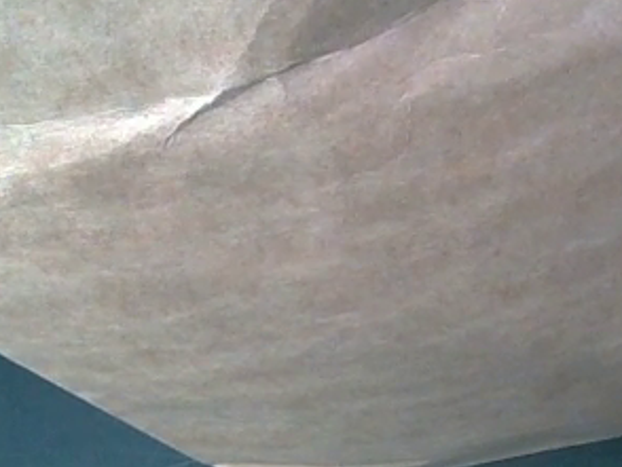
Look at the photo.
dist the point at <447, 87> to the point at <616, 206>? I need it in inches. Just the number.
2.3
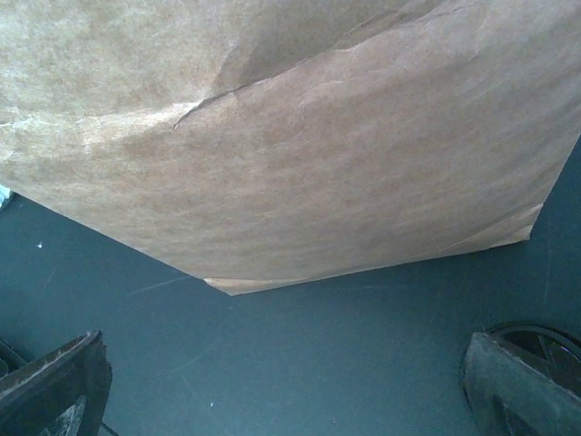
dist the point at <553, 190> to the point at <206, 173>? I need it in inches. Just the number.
11.9
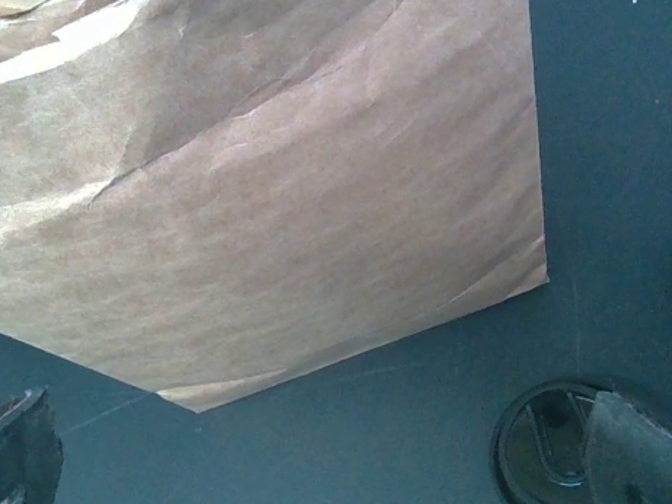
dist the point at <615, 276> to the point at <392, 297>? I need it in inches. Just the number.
6.2
